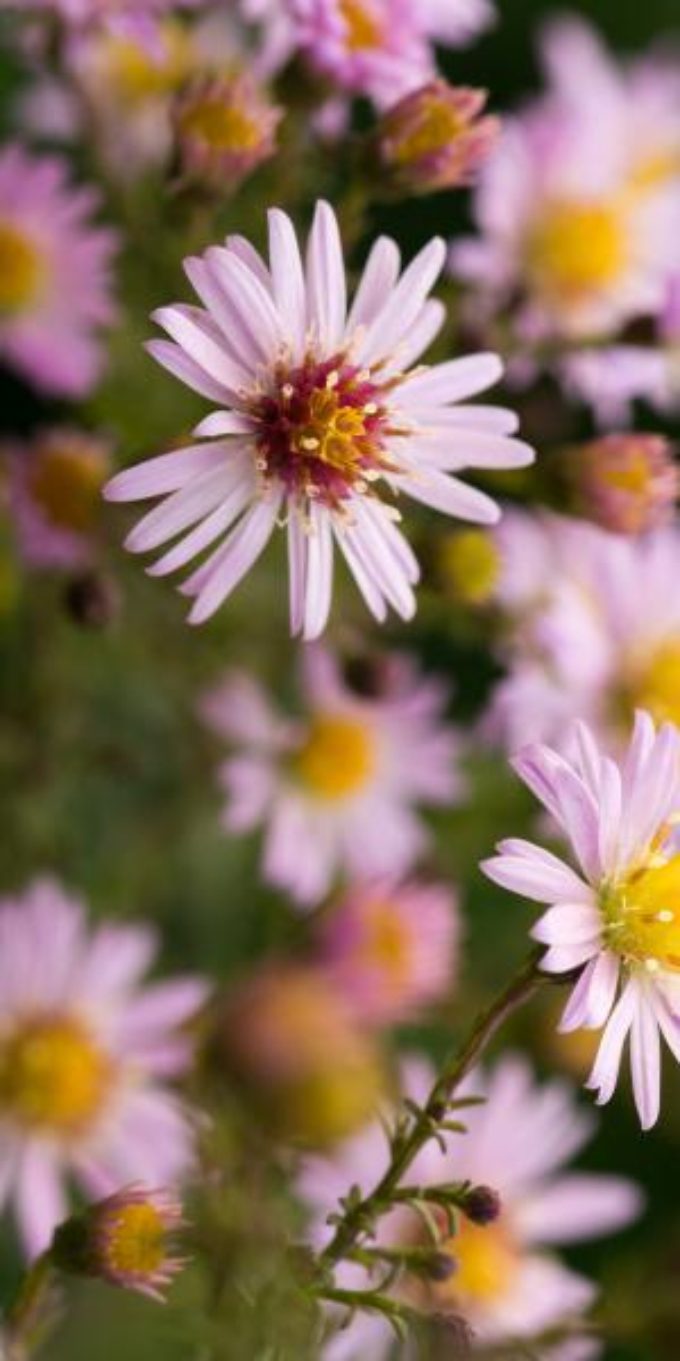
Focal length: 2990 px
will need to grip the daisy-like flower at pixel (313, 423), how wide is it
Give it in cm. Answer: 2.9 centimetres
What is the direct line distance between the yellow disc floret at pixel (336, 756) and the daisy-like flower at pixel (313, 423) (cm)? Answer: 9.4 centimetres
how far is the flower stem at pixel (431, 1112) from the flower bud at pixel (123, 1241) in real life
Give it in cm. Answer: 2.4 centimetres
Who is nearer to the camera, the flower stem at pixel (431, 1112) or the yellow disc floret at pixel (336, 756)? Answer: The flower stem
